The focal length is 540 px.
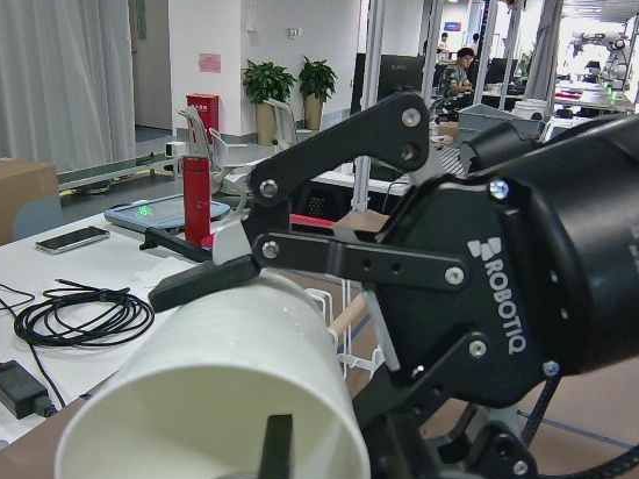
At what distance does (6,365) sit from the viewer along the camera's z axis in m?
0.780

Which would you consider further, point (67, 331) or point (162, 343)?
point (67, 331)

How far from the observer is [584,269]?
15.2 centimetres

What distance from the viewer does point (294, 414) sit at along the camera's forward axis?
191 mm

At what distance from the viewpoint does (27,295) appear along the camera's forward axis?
1046mm

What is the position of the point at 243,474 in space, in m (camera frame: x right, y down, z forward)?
(-0.028, 0.086, 0.195)

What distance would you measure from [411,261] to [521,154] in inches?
2.88

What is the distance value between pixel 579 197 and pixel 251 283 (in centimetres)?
10.8

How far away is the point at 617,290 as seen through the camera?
15.2 cm

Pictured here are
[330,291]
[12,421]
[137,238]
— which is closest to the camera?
[12,421]

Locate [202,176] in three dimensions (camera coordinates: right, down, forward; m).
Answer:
(-0.282, -0.153, 1.299)

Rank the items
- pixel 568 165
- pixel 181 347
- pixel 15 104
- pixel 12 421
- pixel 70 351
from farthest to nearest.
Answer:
pixel 15 104 > pixel 70 351 > pixel 12 421 > pixel 568 165 > pixel 181 347

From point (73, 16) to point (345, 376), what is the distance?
397.5 centimetres

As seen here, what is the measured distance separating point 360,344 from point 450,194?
65.9cm

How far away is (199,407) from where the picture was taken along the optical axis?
7.85 inches

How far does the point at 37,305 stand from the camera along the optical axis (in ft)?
3.226

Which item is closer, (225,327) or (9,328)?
(225,327)

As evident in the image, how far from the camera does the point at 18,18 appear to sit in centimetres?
355.0

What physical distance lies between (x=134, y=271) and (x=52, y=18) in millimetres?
3370

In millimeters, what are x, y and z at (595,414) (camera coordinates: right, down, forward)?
(354, 225, 693)

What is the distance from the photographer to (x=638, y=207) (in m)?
0.152

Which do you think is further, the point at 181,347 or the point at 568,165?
the point at 568,165

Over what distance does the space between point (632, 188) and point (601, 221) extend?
0.013 m
